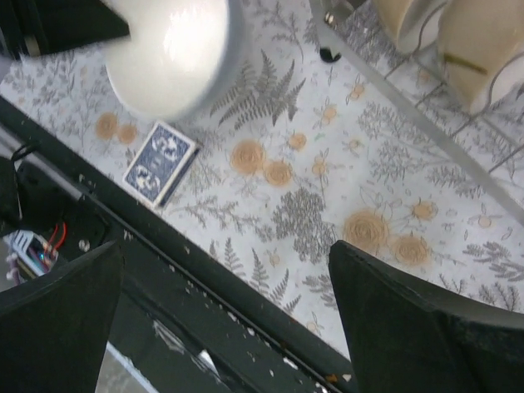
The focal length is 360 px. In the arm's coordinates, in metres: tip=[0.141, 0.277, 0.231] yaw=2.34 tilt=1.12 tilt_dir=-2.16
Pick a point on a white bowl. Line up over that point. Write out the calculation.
White bowl: at (173, 64)
Spot straight below the gripper: (320, 264)
Gap right in the image: about -0.081 m
Gap up in the image: about 0.152 m
Image right, in the arm's axes = (cos(yaw), sin(yaw)) = (cos(2.34), sin(2.34)) = (-0.696, 0.718)
Image up, in the arm's axes = (-sin(yaw), cos(yaw)) = (-0.718, -0.696)
Move = gap right * image right + gap up * image up = -0.081 * (-0.696, 0.718) + 0.152 * (-0.718, -0.696) = (-0.053, -0.164) m
Goal = tip + move = (0.141, 0.277) + (-0.053, -0.164) = (0.088, 0.113) m
Length of the move = sqrt((-0.053)^2 + (-0.164)^2) = 0.172 m
Lined up before the move (within 0.02 m)? 0.172 >= 0.02, so no
